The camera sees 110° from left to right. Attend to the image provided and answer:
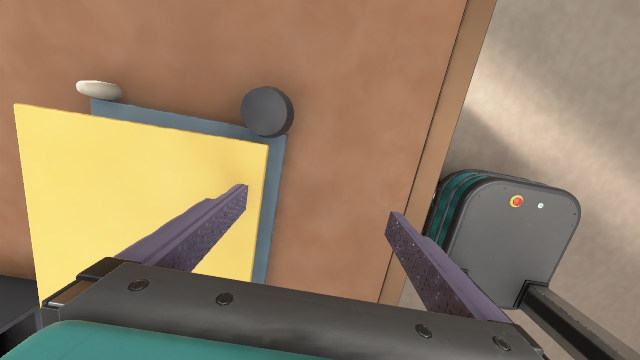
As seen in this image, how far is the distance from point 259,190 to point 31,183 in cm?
19.1

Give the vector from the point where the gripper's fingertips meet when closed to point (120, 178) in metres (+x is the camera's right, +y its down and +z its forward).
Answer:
(-0.180, -0.029, 0.000)

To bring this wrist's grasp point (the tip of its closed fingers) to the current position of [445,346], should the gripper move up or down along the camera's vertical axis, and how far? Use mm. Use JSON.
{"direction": "down", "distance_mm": 19}

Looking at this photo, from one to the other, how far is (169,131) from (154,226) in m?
0.096

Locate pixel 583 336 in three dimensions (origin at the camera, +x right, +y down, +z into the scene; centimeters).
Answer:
(86.0, 51.1, 74.0)

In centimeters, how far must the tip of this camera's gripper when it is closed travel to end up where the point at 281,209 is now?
9.6

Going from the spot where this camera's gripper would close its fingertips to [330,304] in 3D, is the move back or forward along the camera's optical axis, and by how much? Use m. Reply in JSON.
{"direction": "back", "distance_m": 0.137}

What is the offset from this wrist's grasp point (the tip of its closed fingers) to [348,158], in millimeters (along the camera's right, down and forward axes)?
(36, -53, 67)

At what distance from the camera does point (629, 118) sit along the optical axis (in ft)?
3.448

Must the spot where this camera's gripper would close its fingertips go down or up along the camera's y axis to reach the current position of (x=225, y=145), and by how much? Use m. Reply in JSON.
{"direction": "up", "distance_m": 0.060}

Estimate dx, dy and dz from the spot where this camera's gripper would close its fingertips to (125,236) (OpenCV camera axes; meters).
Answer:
(-0.188, 0.028, 0.015)

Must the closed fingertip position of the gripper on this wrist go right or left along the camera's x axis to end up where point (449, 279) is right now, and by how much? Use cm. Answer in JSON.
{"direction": "right", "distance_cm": 6.8}

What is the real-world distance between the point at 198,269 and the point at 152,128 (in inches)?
5.87

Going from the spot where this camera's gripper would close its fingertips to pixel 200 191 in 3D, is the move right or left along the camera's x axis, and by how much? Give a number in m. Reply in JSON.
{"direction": "left", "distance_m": 0.115}

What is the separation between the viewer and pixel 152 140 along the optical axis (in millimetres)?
203

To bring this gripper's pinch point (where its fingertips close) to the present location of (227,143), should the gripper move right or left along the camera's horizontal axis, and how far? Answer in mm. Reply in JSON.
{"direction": "left", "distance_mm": 86}

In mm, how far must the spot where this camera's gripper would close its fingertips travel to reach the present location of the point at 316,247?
114

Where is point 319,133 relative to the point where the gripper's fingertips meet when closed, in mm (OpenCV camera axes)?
(1, -82, 59)

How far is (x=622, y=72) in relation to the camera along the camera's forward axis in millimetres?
1003

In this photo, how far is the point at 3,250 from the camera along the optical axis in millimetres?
304
